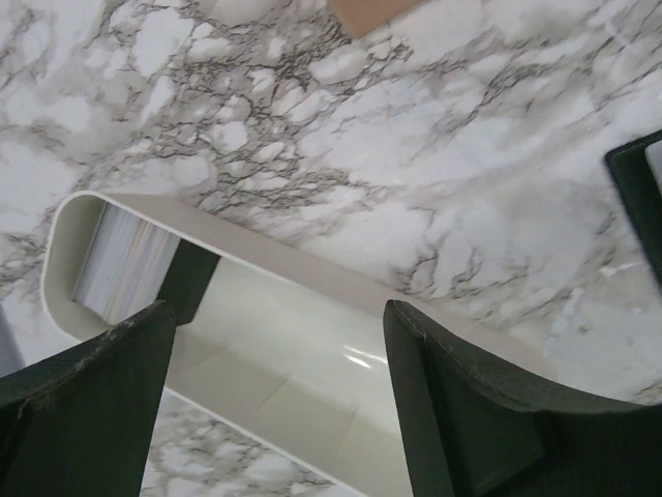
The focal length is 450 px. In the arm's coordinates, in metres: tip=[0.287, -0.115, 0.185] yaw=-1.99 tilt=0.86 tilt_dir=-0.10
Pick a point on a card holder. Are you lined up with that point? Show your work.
Card holder: pixel (632, 176)
Where the gripper would land if lowered vertically: (373, 264)
Error right in the image ~ 0.149 m
Error up in the image ~ 0.056 m
Image right, in the arm's axes = (cos(yaw), sin(yaw)) = (cos(-1.99), sin(-1.99)) = (-0.407, -0.913)
Image up, in the arm's axes = (-sin(yaw), cos(yaw)) = (0.913, -0.407)
Move = error right * image right + error up * image up = 0.149 * (-0.407, -0.913) + 0.056 * (0.913, -0.407) = (-0.010, -0.159) m
Goal = tip + move = (0.287, -0.115) + (-0.010, -0.159) = (0.277, -0.274) m
Length of the move = sqrt((-0.010)**2 + (-0.159)**2) = 0.159 m
Lined up (within 0.02 m)? 0.159 >= 0.02, so no
